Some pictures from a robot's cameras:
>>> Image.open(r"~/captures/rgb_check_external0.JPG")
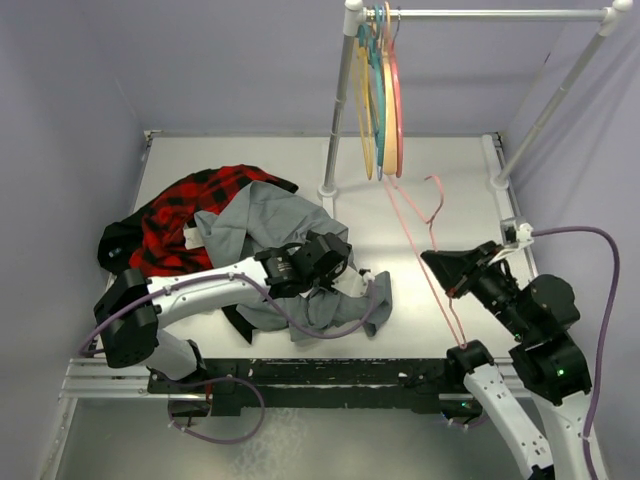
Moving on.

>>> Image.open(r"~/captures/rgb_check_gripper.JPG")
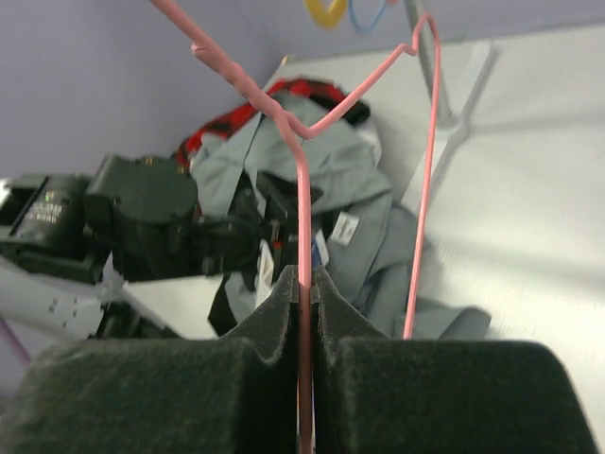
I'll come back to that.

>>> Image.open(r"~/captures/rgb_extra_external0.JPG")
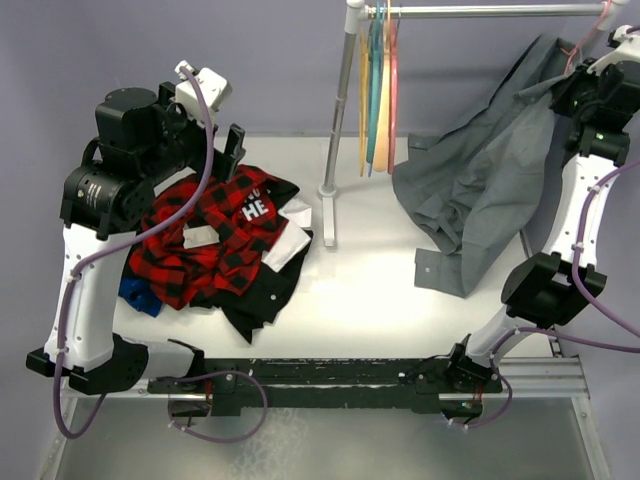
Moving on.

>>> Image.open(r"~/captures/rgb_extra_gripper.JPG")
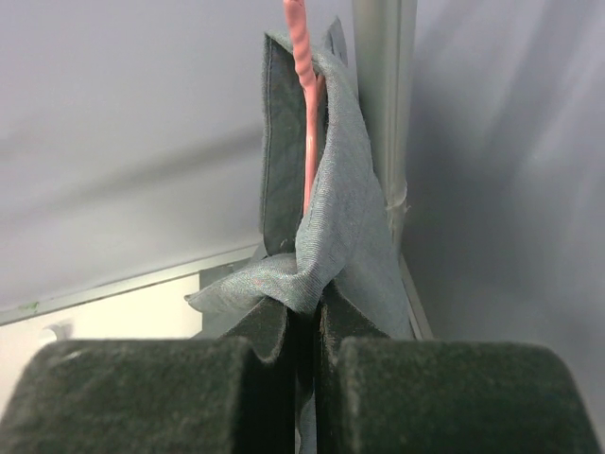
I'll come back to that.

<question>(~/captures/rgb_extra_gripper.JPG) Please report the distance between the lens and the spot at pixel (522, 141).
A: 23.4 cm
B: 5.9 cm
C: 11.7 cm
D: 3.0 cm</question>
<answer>A: 23.4 cm</answer>
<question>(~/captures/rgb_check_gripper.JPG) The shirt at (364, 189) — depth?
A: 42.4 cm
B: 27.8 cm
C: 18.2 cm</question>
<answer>A: 42.4 cm</answer>
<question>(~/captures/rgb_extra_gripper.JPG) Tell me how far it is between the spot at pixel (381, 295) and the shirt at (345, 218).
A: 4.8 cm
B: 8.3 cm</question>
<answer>A: 4.8 cm</answer>
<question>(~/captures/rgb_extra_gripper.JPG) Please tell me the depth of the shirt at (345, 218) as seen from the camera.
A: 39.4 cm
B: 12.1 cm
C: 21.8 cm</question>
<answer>B: 12.1 cm</answer>
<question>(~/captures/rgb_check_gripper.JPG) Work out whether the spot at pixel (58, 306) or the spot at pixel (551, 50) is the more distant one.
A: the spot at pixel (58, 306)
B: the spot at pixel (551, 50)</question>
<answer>B: the spot at pixel (551, 50)</answer>
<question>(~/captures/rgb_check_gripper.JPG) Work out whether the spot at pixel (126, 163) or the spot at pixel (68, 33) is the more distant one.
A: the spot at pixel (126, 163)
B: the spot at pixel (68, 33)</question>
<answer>B: the spot at pixel (68, 33)</answer>
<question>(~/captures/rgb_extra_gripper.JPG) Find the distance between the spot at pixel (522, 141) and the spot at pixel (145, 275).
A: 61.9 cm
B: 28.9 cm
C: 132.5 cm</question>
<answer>A: 61.9 cm</answer>
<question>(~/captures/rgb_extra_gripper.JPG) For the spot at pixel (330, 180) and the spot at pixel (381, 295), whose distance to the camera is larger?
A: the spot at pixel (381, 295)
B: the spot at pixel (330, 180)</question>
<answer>A: the spot at pixel (381, 295)</answer>
